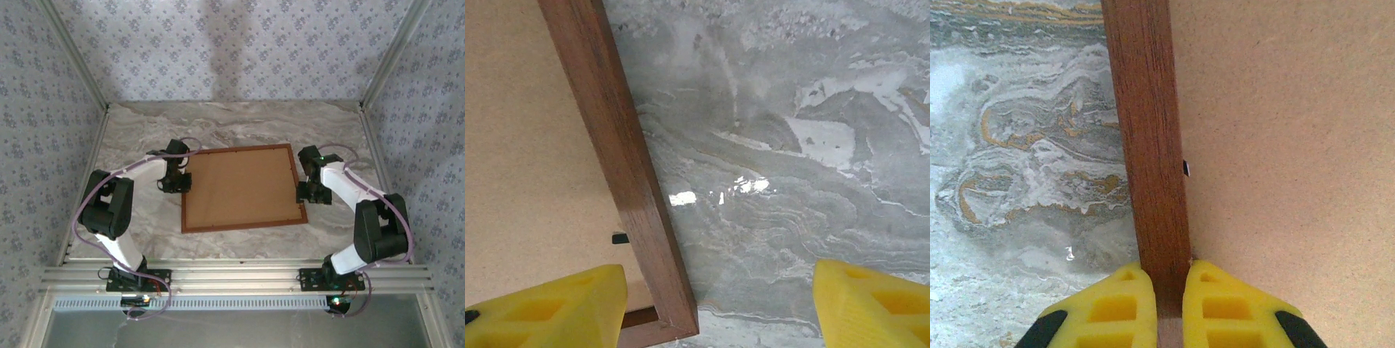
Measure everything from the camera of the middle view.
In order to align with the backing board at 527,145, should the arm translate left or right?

left

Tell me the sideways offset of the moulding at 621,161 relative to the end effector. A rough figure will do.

left 3 cm

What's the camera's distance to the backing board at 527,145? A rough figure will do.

12 cm

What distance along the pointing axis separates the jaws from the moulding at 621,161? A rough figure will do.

3 cm

